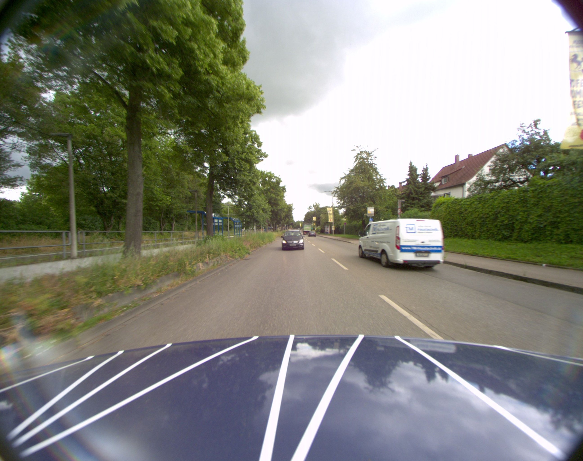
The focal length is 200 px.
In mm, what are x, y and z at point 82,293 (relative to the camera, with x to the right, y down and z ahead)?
(-3488, 1008, 3394)

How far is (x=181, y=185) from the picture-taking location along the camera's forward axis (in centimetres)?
3478

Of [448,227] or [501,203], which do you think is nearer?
[448,227]

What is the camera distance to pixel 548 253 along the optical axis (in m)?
8.48

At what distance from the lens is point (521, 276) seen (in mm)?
6677

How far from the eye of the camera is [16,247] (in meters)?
13.6

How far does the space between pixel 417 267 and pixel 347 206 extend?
24.1 metres

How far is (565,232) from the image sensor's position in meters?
8.67

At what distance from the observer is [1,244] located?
13480mm

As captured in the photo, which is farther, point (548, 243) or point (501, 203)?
point (501, 203)

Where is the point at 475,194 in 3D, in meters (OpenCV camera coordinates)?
(12.38, -2.59, 13.83)

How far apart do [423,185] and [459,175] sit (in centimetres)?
949

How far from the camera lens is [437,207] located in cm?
1789

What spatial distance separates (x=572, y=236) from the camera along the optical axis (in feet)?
27.8

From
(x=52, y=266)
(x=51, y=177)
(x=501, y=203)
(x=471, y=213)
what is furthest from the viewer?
(x=51, y=177)

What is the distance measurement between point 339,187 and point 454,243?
96.3 ft

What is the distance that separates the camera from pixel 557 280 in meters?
6.13

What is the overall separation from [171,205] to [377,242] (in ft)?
101

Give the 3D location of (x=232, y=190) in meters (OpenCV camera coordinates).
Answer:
(-4.26, -3.03, 14.52)

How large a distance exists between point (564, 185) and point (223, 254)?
1592 cm

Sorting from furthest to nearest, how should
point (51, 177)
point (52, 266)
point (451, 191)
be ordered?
point (451, 191) > point (51, 177) > point (52, 266)

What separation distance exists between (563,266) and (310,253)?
10.7 metres

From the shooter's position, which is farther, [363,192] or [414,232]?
[363,192]
